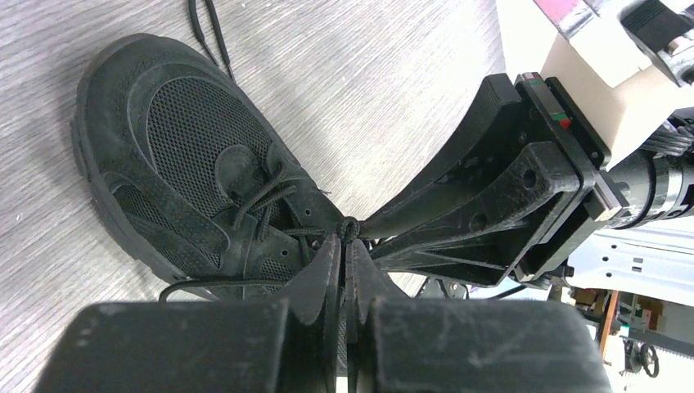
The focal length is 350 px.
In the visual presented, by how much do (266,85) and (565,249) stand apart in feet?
0.732

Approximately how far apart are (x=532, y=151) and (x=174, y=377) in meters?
0.142

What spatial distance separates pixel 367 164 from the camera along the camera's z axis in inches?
14.41

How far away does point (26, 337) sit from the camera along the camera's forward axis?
18.2 centimetres

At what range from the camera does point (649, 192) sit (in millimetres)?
161

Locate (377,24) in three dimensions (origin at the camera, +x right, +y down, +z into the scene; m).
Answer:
(0.031, -0.173, 0.354)

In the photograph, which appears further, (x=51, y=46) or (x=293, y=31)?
(x=293, y=31)

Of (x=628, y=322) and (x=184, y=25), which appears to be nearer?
(x=184, y=25)

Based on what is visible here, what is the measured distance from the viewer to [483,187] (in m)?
0.195

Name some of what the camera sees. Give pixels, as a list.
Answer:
- lace [349, 228]

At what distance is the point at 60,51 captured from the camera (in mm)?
179

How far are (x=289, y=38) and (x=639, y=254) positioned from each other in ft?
1.433

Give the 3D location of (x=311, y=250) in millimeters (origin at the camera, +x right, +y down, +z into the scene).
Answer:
(-20, 30, 201)

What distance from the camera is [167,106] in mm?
162

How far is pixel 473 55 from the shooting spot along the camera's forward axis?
0.513 metres

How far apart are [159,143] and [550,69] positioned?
18.2cm

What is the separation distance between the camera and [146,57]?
0.155 metres

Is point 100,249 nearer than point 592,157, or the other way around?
point 592,157
